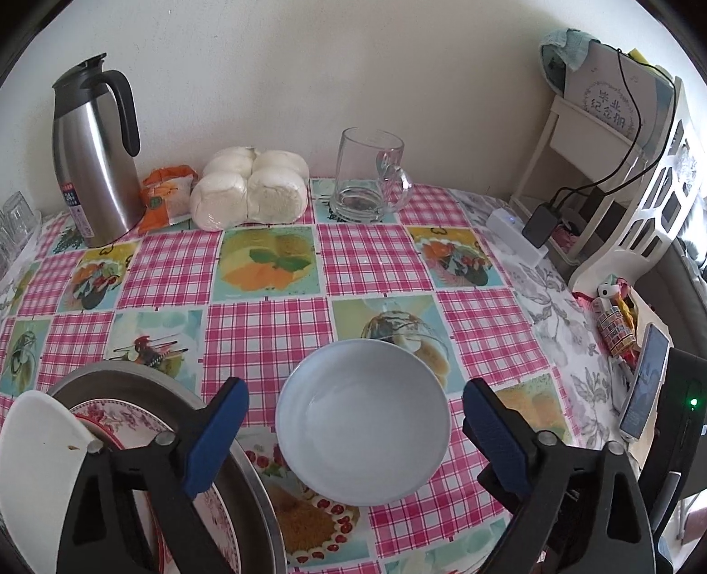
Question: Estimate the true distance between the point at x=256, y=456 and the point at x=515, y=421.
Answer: 182 millimeters

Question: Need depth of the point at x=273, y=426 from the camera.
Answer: 191 millimeters

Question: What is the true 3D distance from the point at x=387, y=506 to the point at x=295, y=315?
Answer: 189 millimeters

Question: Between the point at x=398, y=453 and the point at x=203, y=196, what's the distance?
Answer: 320 millimeters

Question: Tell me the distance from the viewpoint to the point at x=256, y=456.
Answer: 173 millimeters

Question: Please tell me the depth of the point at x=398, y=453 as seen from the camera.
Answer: 168 millimeters

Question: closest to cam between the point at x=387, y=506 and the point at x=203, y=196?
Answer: the point at x=387, y=506

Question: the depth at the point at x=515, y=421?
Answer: 77 millimeters

